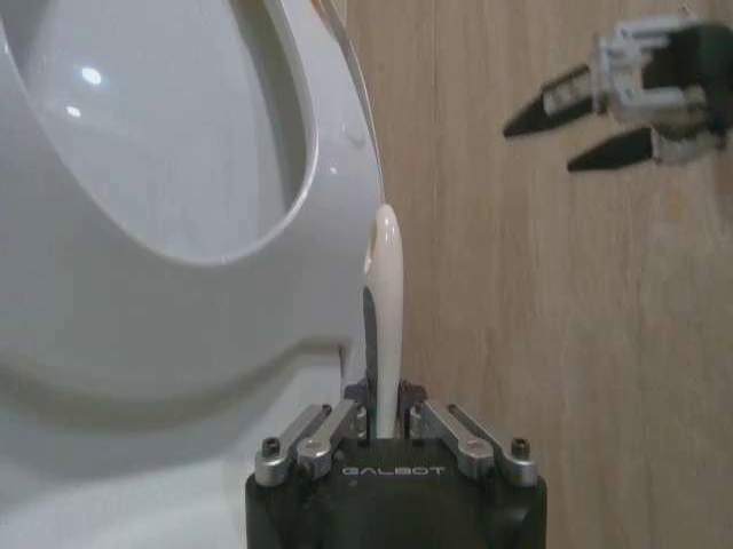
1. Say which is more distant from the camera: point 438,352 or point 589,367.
point 438,352
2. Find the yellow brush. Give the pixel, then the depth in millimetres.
I don't see a yellow brush.
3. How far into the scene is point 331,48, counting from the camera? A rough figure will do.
around 389 millimeters
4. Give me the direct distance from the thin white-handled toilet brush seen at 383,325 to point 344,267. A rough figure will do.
around 173 millimeters
